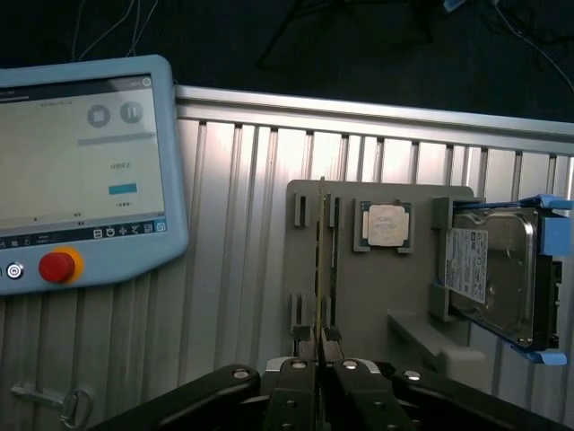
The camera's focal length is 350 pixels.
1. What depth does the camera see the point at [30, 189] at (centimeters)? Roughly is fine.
Close to 36 cm.
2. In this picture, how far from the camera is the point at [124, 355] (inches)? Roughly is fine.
15 in or so.
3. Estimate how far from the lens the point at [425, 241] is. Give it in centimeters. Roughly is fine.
Close to 39 cm.
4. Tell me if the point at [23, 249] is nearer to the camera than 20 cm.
no
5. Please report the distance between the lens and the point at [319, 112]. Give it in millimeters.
Estimated at 397 mm.
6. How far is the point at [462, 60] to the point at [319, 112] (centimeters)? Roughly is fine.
Roughly 113 cm in a straight line.
